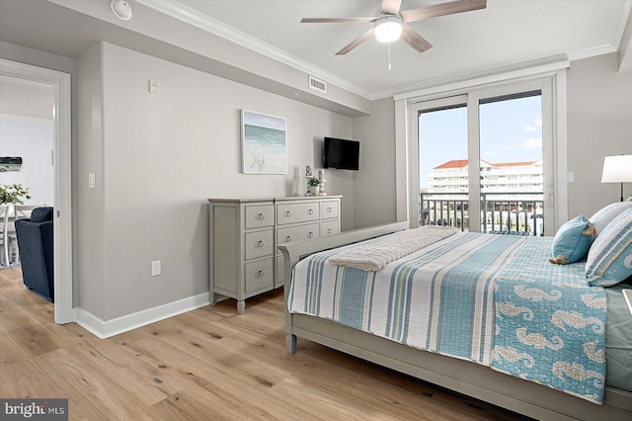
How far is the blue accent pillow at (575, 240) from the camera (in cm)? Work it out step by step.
Edges: (584, 215), (560, 264)
Physical span ≈ 28.9 cm
Apparent span = sqrt((584 - 560)^2 + (264 - 215)^2) = 55 px
Focal length ≈ 340 px
Distance = focal length * physical span / apparent span = 340 * 28.9 / 55 = 178.7 cm
